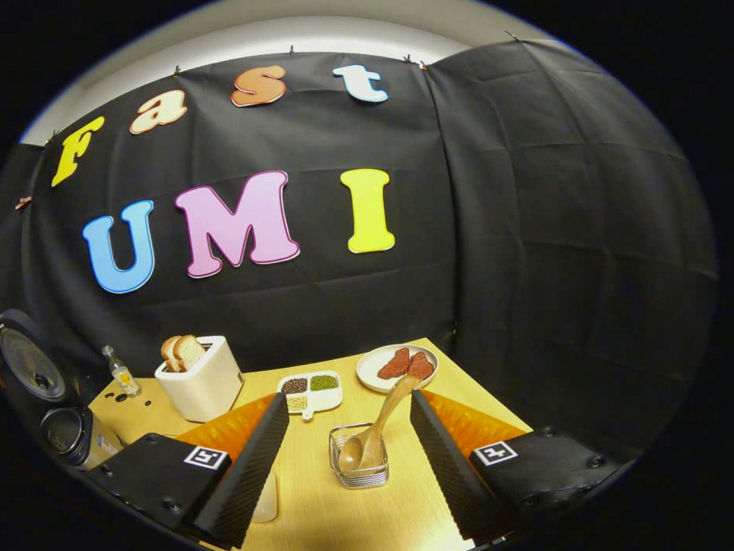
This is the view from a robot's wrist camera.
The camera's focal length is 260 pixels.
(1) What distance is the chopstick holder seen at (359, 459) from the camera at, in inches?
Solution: approx. 9.5 inches
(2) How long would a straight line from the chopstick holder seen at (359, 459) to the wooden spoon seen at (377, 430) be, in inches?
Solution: approx. 2.1 inches
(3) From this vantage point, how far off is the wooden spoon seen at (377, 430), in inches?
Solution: approx. 10.4 inches
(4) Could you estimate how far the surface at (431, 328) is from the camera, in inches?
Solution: approx. 37.5 inches
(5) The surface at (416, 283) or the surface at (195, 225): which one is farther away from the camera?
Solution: the surface at (416, 283)
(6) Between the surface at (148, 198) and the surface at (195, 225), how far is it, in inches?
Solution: approx. 8.5 inches
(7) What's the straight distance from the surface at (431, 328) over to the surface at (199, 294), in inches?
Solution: approx. 33.1 inches
